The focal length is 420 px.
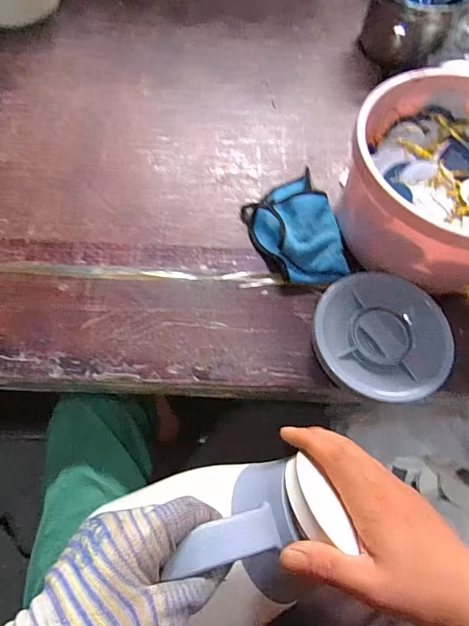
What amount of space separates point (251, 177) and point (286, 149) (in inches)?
2.87

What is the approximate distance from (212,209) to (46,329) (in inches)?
9.46

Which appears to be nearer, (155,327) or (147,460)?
(155,327)

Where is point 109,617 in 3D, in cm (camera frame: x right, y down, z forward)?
(-6.8, 16.5, 23.2)

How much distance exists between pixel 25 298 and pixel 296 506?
1.157ft

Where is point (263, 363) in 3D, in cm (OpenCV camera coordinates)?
(3.0, 5.2, 44.1)

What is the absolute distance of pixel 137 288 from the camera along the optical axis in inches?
18.57

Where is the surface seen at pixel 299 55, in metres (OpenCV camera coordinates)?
(0.104, -0.414, 0.654)

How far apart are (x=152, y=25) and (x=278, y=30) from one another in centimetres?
21.1

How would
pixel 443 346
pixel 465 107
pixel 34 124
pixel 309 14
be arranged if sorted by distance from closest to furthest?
pixel 443 346, pixel 465 107, pixel 34 124, pixel 309 14

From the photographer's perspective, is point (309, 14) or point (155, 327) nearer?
point (155, 327)

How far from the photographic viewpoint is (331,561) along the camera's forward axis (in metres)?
0.257

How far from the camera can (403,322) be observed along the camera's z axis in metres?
0.432

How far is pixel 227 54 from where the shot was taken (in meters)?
0.635

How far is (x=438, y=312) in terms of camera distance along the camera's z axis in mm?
431

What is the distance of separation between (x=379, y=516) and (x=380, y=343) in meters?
0.195

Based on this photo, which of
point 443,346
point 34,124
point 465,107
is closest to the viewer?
point 443,346

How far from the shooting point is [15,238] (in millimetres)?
491

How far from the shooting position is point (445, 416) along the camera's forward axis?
23.61 inches

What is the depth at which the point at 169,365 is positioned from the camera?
43.7 centimetres

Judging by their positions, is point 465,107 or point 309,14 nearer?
point 465,107

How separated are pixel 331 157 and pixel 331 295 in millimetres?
236

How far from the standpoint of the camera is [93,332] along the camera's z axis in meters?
0.447
